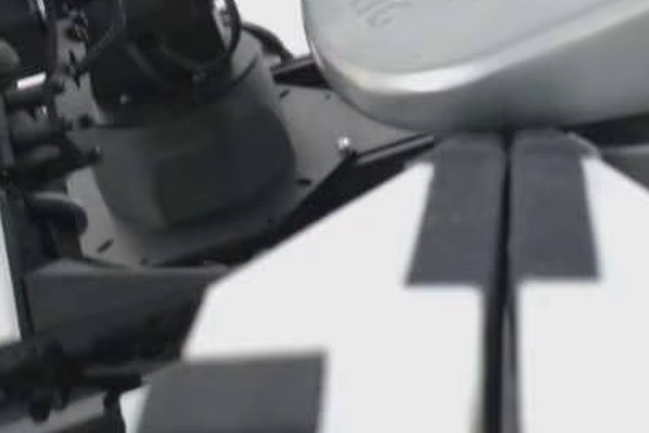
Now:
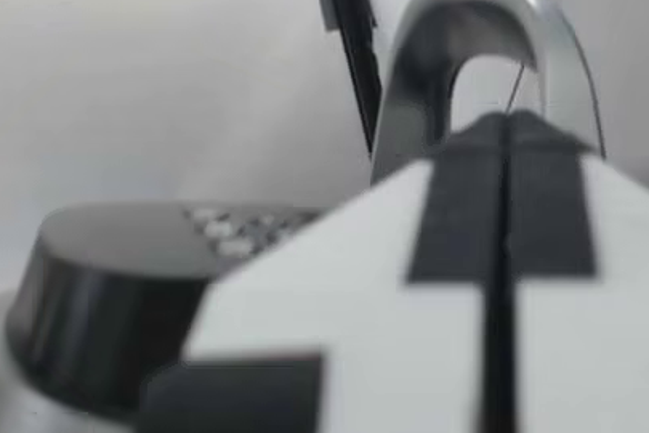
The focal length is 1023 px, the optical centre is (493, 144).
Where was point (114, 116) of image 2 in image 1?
out of view
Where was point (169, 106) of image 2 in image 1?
out of view
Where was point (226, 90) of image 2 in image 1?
out of view
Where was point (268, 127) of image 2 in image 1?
out of view
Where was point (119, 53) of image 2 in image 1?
out of view
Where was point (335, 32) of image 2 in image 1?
out of view
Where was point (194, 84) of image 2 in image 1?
out of view
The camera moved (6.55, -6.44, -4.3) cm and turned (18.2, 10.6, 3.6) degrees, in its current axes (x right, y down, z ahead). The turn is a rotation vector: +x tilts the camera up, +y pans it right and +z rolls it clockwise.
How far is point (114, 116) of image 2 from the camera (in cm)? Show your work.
In image 1: out of view, so can't triangulate
Depth by eye ≈ 89.0 cm
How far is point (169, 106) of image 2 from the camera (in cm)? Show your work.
In image 1: out of view, so can't triangulate
Depth by eye ≈ 89.2 cm
